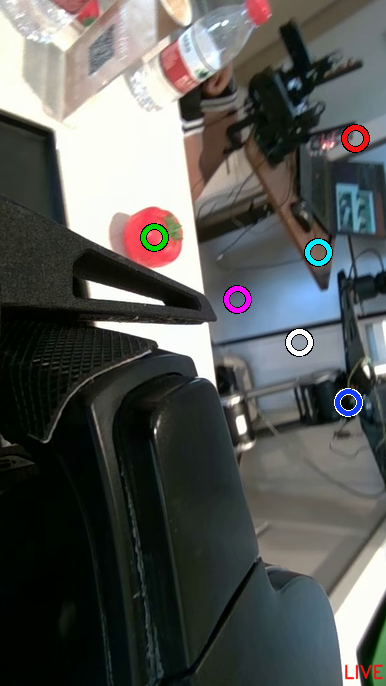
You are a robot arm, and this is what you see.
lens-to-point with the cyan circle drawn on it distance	1.30 m
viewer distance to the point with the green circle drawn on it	0.50 m
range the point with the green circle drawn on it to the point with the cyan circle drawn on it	0.93 m
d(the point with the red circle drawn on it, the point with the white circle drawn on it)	0.86 m
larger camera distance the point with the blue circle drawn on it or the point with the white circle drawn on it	the point with the white circle drawn on it
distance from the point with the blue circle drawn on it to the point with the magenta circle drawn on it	0.82 m
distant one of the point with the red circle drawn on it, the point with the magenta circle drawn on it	the point with the magenta circle drawn on it
